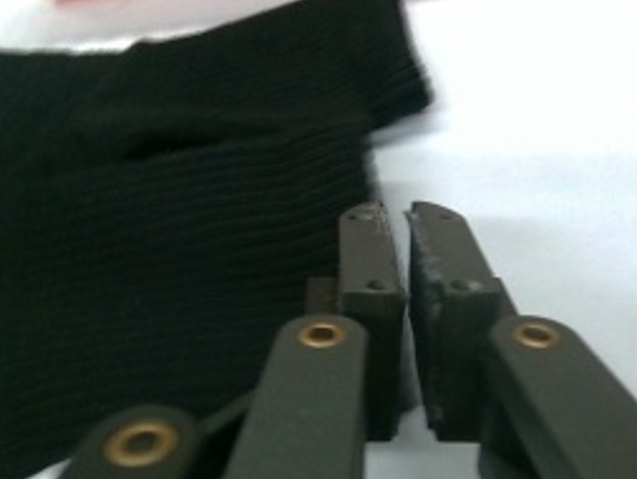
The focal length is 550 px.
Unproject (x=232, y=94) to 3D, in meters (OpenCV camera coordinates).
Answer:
(-0.026, -0.045, 0.171)

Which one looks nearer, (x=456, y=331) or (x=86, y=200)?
(x=456, y=331)

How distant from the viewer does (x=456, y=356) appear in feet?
0.247

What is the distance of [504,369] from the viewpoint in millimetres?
64

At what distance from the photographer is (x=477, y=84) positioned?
0.155m

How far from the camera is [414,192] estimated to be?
0.140 metres

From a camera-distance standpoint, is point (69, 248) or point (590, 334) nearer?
point (590, 334)

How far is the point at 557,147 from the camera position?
0.136m

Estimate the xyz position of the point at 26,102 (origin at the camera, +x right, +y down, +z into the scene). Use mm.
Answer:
(-105, -50, 203)

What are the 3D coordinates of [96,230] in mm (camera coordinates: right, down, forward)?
(-56, -2, 144)

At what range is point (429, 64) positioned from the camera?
0.542ft

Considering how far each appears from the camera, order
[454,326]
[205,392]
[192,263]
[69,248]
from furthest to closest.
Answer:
1. [69,248]
2. [192,263]
3. [205,392]
4. [454,326]

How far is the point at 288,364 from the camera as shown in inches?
2.57

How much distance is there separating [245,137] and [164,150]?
0.026 metres

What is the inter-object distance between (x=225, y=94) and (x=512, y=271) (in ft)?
0.336

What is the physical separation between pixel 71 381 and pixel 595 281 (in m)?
0.112

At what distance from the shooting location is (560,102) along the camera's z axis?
143 millimetres

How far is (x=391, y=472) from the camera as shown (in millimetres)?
109

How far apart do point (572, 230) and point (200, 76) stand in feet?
0.404

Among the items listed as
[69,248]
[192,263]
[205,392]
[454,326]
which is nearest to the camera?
[454,326]

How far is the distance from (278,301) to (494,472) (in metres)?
0.055

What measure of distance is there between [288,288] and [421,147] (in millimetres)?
61
